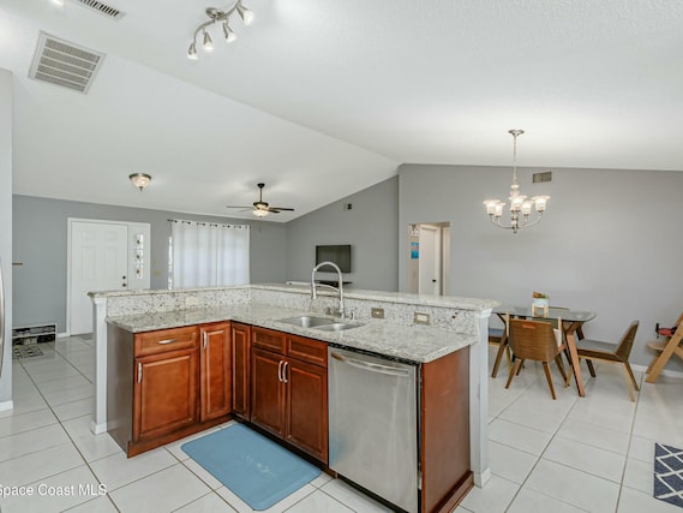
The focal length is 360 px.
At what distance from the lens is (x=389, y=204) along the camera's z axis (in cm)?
730

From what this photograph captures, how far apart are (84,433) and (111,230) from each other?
468 centimetres

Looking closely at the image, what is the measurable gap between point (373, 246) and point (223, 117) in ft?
13.6

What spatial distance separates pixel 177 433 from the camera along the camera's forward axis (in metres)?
2.54

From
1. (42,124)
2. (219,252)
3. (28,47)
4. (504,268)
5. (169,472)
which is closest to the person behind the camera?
(169,472)

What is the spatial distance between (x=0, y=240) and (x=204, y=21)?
2.67 m

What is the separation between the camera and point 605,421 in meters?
3.10

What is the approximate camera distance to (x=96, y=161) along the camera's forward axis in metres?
4.79

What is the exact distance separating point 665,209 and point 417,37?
13.5 feet

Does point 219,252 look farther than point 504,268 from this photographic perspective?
Yes

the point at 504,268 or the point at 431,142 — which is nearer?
the point at 431,142

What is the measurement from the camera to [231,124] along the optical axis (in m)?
4.38

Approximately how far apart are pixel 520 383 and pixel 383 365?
2.83 meters

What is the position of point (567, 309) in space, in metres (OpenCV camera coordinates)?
(2.88, 0.67, 4.72)

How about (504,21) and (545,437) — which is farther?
(545,437)

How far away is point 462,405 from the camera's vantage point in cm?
210

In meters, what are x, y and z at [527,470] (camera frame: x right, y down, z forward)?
(1.18, 1.36, 2.34)

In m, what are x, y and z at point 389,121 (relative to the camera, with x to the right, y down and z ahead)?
(0.49, -1.38, 3.73)

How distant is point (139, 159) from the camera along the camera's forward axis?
16.1 feet

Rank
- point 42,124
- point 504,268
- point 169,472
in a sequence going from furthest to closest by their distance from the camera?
point 504,268 → point 42,124 → point 169,472

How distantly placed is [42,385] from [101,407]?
5.28 feet

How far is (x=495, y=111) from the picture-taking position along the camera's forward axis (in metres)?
2.99

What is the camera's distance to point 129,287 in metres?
6.57
